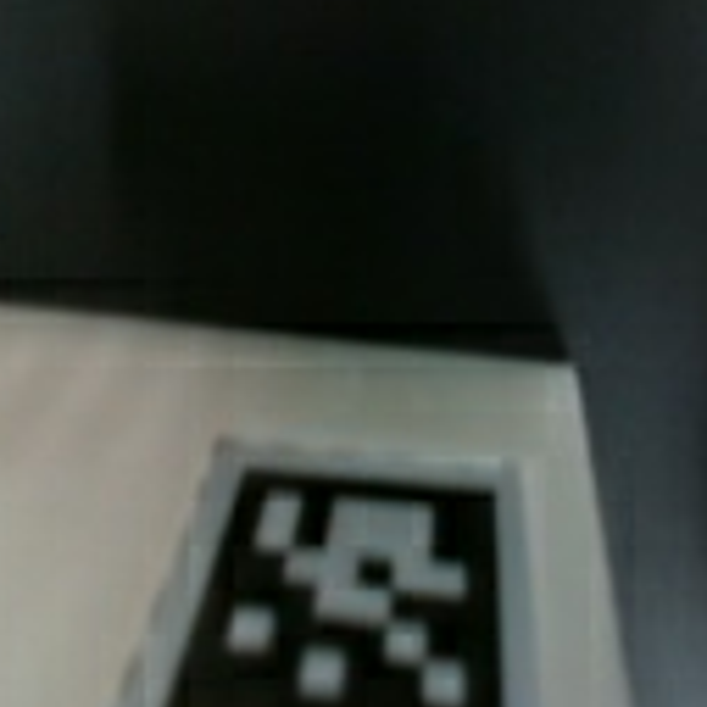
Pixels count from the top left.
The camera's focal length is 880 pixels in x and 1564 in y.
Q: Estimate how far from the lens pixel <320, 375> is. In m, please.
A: About 0.081 meters.
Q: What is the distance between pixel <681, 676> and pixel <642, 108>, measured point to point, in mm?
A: About 34 millimeters.
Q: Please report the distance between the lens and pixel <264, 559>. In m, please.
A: About 0.063 meters.
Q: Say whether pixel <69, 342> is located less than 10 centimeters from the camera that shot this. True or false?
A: True.
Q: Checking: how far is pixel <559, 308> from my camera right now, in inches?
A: About 3.2 inches.
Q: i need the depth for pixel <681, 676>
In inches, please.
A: About 3.5 inches.
